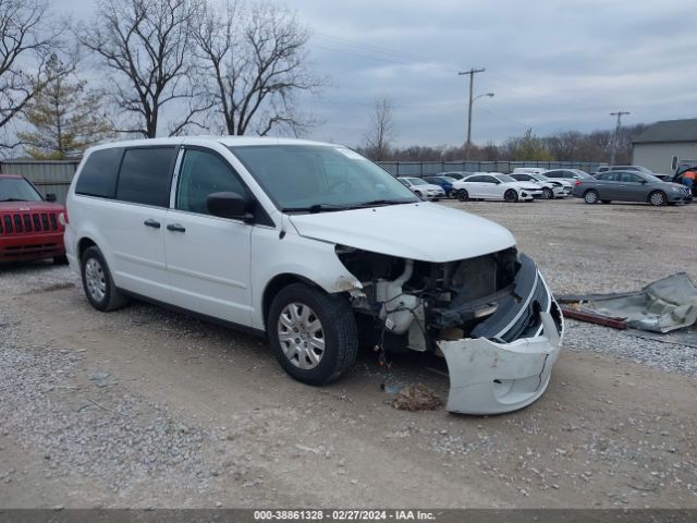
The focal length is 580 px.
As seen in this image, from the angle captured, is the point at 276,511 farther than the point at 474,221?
No

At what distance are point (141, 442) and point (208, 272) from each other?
1.69m

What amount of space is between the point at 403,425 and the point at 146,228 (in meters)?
3.18

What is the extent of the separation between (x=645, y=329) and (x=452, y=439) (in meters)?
3.18

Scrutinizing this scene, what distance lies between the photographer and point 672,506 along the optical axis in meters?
3.00

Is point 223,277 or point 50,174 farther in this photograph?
point 50,174

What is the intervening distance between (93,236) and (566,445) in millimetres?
5206

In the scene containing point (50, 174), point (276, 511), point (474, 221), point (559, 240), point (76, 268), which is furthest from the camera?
point (50, 174)

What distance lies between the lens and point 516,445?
3607 mm

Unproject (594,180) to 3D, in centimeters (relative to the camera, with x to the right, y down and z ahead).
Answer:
(1121, -370, 2670)

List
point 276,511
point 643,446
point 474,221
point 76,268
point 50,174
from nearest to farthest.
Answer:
point 276,511 < point 643,446 < point 474,221 < point 76,268 < point 50,174

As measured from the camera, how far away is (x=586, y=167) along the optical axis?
59938 millimetres

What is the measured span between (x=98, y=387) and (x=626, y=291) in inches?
255

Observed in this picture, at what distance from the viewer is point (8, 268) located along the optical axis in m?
9.95

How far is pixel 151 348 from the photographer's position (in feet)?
17.9

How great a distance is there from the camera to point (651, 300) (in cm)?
639

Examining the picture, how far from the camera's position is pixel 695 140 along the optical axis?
199ft

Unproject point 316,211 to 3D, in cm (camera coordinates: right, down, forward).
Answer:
(-25, -39, 459)

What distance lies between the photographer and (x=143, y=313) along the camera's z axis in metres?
6.61

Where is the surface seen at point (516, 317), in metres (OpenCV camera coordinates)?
(1.18, 0.39, 4.12)

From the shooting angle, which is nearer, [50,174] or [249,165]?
[249,165]

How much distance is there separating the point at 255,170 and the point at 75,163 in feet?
68.9

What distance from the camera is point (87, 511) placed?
299 cm
